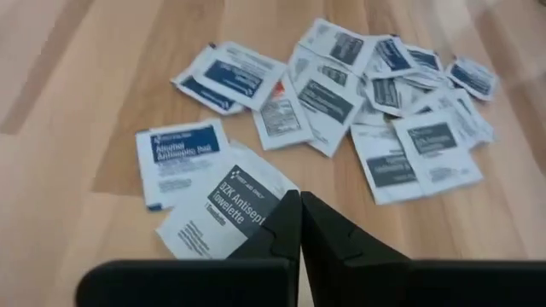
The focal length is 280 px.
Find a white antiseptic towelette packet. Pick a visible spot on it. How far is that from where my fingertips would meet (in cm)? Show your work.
Where the fingertips would meet: at (300, 201), depth ≈ 10.9 cm
White antiseptic towelette packet: at (393, 182), depth ≈ 18.0 cm
Ahead = object depth - fingertip depth = 18.0 - 10.9 = 7.1 cm
Right of the fingertips ≈ 6.8 cm
Down from the fingertips ≈ 0.0 cm
Straight-line distance = sqrt(ahead^2 + right^2 + down^2) = sqrt(7.1^2 + 6.8^2 + 0.0^2) = 9.8 cm
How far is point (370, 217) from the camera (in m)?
0.167
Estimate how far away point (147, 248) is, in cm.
13.3
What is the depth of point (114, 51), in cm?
18.2
